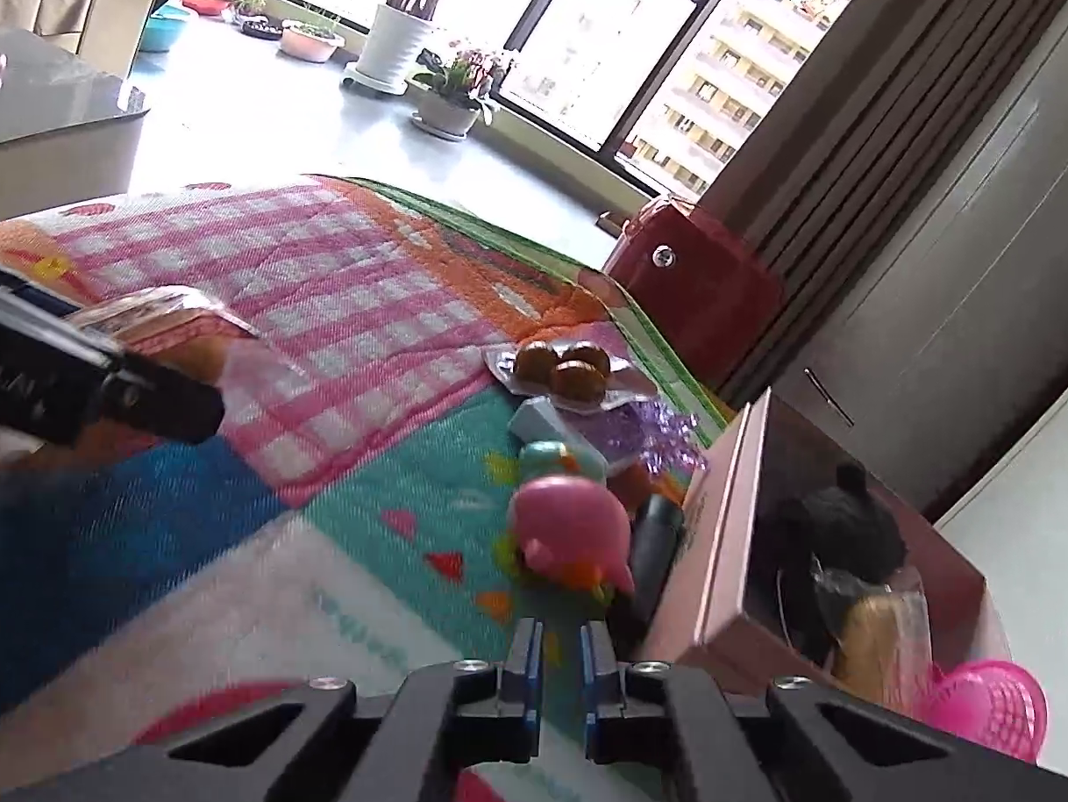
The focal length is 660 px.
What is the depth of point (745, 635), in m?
0.19
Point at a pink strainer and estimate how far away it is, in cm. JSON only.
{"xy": [984, 702], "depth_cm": 25.8}
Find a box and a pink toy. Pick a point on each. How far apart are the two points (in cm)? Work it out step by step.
Box: pixel (715, 619), depth: about 20.2 cm
Pink toy: pixel (570, 527), depth: about 23.8 cm
Difference across the image: about 5.3 cm
Depth difference = 23.8 - 20.2 = 3.6 cm
Total distance = sqrt(difference across the image^2 + depth difference^2) = sqrt(5.3^2 + 3.6^2) = 6.4 cm
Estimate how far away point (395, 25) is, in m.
2.32
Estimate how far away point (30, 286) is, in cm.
14.6
